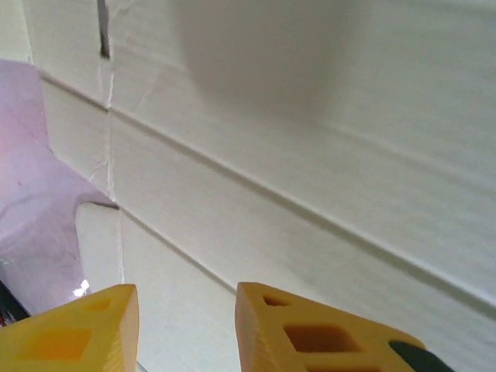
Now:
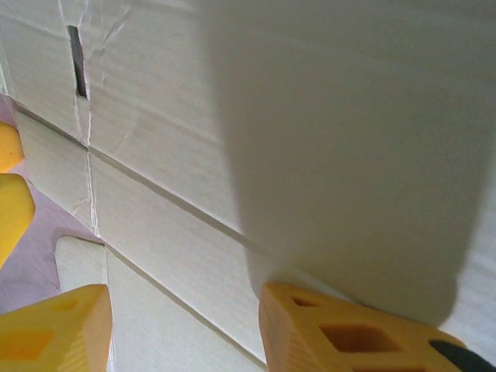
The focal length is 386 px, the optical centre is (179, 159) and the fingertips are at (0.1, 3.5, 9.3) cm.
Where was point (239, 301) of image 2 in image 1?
[247, 252]
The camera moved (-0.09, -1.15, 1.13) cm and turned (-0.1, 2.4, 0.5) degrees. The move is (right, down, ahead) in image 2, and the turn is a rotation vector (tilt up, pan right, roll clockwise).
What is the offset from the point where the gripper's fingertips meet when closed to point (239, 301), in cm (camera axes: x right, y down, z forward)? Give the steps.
In image 1: (247, 252)
Lens distortion: small
Corrected for the turn = (247, 252) rotated by (0.1, -2.4, -0.5) degrees = (231, 250)
Parallax in y = 250 - 301 = -51 px
Pixels from centre = 250 - 159 = 91 px
Depth = (focal length · move down - pixels from centre · move ahead) / parallax = (386 · (-1.15) - 91 · 1.13) / (-51) = (-443.9 - 102.83) / (-51) = -546.73 / (-51) = 10.7 cm
Right of the camera = (x - centre x) · depth / focal length = (239 - 179) · 10.7 / 386 = 1.7 cm
Down from the camera = (y - centre y) · depth / focal length = (301 - 159) · 10.7 / 386 = 3.9 cm
From the fingertips = (right, down, depth) - fingertips = (1.7, 3.9, 10.7) - (0.1, 3.5, 9.3) = (1.6, 0.4, 1.4) cm
Would closing now pinch that exact spot? maybe
